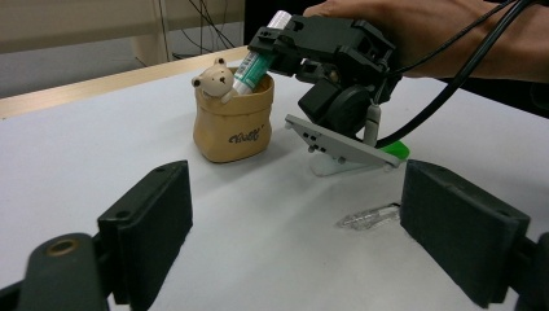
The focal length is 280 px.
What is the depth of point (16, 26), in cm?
118.1
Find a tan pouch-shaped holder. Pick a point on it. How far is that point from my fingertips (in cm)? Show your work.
Where the fingertips would meet: pixel (298, 174), depth ≈ 11.4 cm
Tan pouch-shaped holder: pixel (231, 134), depth ≈ 27.1 cm
Forward = object depth - fingertip depth = 27.1 - 11.4 = 15.7 cm
Right of the fingertips ≈ -5.1 cm
Down from the fingertips ≈ -2.8 cm
Distance = sqrt(forward^2 + right^2 + down^2) = sqrt(15.7^2 + (-5.1)^2 + (-2.8)^2) = 16.7 cm
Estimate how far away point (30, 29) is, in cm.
121.4
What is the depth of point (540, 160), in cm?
35.2
